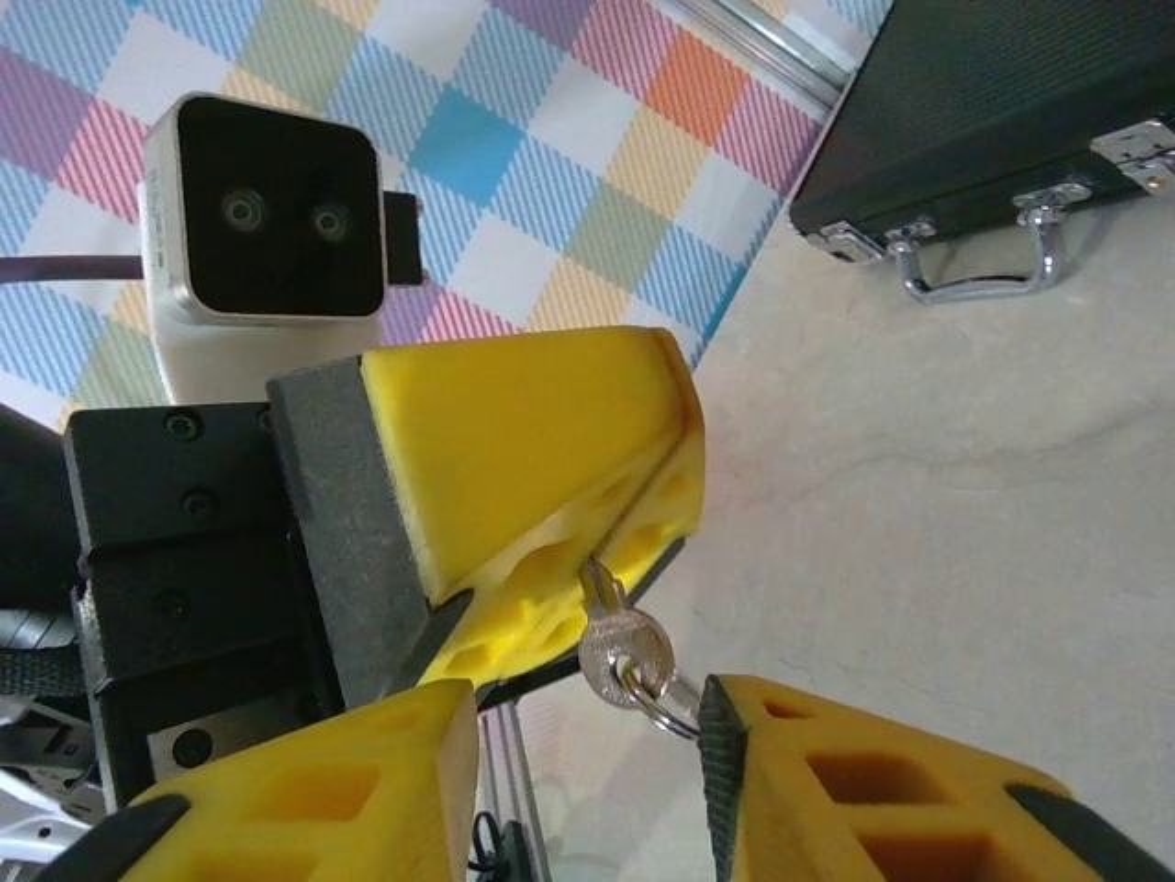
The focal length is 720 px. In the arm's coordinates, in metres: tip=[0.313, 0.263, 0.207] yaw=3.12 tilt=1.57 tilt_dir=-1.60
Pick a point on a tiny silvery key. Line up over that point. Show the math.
Tiny silvery key: at (625, 647)
Going straight down, the gripper lands at: (590, 715)
Gap right in the picture ≈ 0.008 m
Gap up in the picture ≈ 0.006 m
Picture right, in the arm's axes = (cos(yaw), sin(yaw)) = (cos(3.12), sin(3.12)) = (-1.000, 0.022)
Picture up, in the arm's axes = (-sin(yaw), cos(yaw)) = (-0.022, -1.000)
Move = gap right × picture right + gap up × picture up = 0.008 × (-1.000, 0.022) + 0.006 × (-0.022, -1.000) = (-0.008, -0.006) m
Target = tip + move = (0.313, 0.263) + (-0.008, -0.006) = (0.305, 0.257) m
Length of the move = √((-0.008)² + (-0.006)²) = 0.010 m
Lined up to begin with (within 0.02 m)? 0.010 < 0.02, so yes
